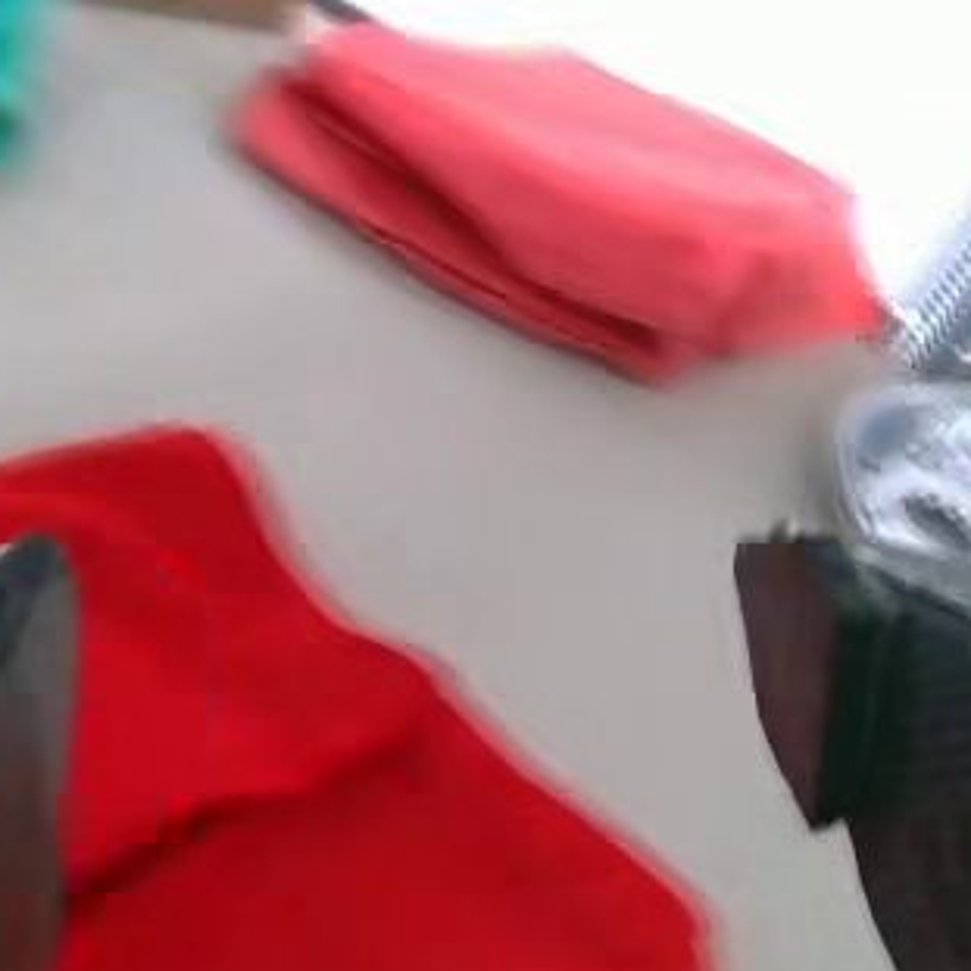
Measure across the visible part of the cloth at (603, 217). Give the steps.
Actual size ≈ 23.5 cm
Edge pixels: (276, 76), (869, 332)
Apparent size = √((869 − 276)² + (332 − 76)²) = 646 px
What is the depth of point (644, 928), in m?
0.206
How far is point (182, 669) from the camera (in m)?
0.221
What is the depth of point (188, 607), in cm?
23.3
